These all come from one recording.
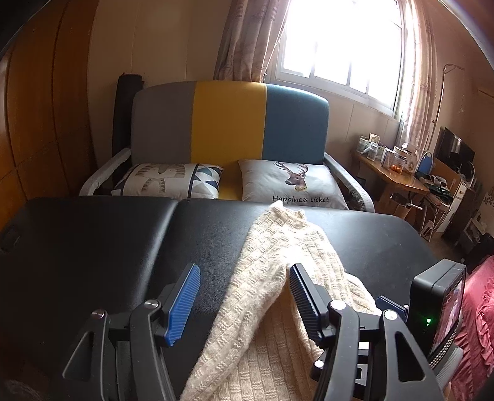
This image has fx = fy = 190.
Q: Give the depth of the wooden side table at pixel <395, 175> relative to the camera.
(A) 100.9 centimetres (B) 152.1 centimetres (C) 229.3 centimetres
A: A
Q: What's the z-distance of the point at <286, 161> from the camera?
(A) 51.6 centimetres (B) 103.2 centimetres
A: B
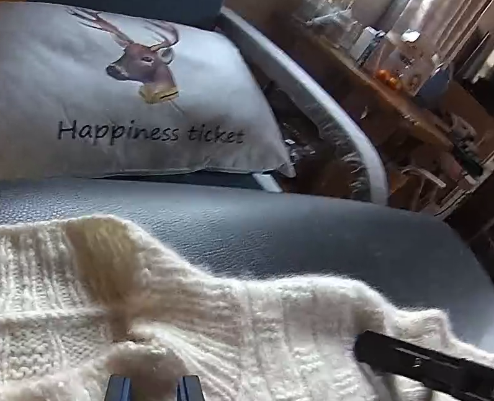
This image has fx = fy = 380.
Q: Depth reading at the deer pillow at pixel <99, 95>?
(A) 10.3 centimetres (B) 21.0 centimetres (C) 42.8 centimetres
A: C
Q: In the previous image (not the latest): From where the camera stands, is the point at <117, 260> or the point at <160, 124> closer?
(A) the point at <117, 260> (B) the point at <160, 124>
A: A
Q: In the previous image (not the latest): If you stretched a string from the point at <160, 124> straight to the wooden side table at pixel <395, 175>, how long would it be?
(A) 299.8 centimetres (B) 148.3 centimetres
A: B
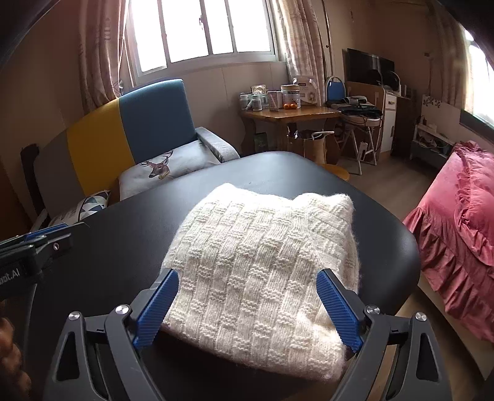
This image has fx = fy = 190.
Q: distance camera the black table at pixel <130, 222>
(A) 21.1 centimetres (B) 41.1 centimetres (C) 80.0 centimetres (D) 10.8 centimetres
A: B
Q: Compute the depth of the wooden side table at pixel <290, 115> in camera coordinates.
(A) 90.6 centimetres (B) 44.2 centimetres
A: A
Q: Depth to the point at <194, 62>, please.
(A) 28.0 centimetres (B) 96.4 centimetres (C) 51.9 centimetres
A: B
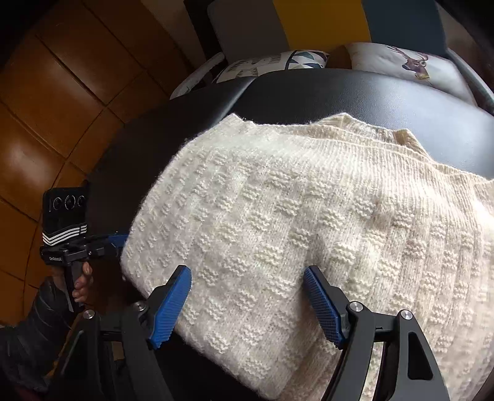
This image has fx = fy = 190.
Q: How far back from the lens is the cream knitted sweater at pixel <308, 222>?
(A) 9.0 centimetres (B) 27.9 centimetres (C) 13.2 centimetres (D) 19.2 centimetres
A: C
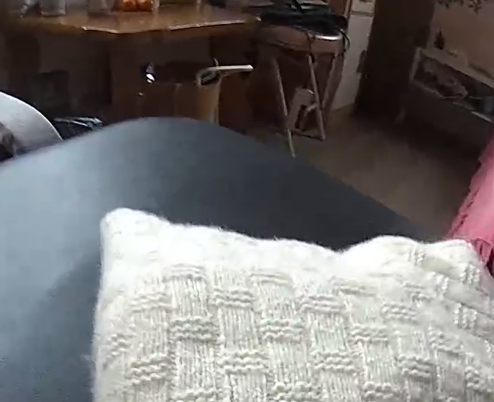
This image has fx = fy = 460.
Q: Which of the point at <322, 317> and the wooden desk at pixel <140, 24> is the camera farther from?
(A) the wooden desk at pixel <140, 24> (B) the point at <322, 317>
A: A
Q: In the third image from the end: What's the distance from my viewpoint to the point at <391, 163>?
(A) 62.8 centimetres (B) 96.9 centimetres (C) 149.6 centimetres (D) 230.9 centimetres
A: C
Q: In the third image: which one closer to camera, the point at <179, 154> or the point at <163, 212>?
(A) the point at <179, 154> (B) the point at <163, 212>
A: B
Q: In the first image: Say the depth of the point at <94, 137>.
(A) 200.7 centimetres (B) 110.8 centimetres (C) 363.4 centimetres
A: B
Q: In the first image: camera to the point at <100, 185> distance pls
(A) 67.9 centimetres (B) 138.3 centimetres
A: A
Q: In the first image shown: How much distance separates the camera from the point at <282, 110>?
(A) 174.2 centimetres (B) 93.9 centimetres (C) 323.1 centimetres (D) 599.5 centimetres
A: B
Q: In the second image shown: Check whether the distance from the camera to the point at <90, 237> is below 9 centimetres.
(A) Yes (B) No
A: B
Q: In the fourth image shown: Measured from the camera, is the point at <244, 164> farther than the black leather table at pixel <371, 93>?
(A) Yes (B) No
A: B
